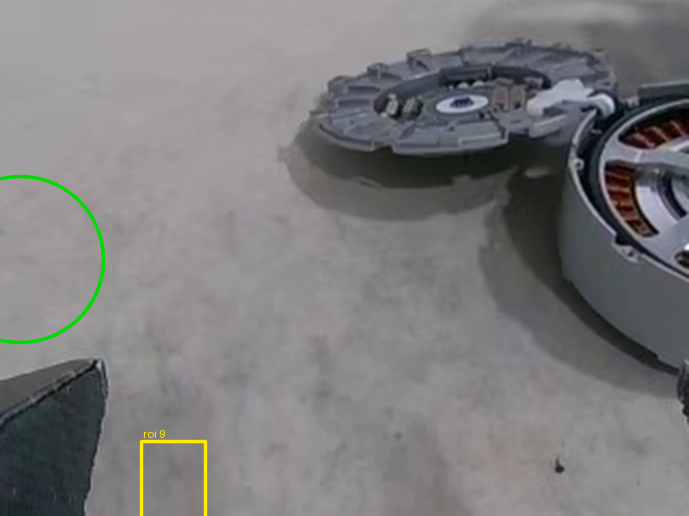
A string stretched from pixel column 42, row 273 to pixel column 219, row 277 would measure 4.8 centimeters.
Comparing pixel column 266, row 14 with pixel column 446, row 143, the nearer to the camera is pixel column 446, row 143.
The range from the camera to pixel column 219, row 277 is 22.7 centimeters.
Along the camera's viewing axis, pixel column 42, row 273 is 23.0 centimeters out.
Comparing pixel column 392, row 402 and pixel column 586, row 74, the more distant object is pixel column 586, row 74.
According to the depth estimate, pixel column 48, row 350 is 20.7 centimeters from the camera.
